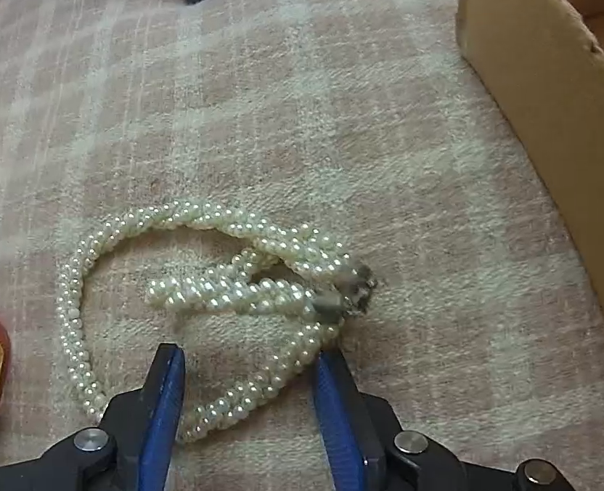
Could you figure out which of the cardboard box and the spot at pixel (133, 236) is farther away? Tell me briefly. the spot at pixel (133, 236)
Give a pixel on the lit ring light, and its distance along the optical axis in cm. I don't see any lit ring light in this image.
